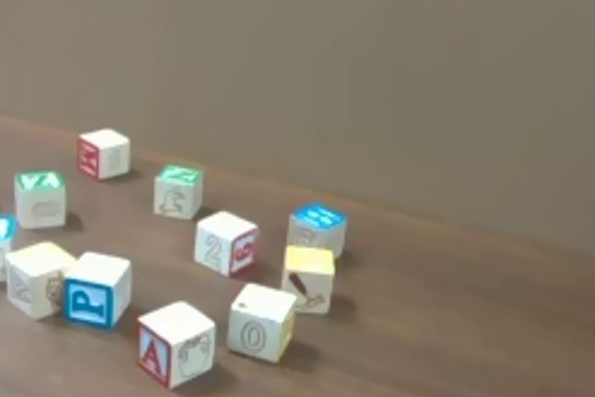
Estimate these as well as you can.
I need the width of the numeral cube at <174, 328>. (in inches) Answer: 1.5
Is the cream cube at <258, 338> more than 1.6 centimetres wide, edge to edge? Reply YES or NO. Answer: YES
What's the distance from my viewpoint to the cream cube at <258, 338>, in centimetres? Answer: 42.8
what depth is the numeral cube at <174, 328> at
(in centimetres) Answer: 40.1
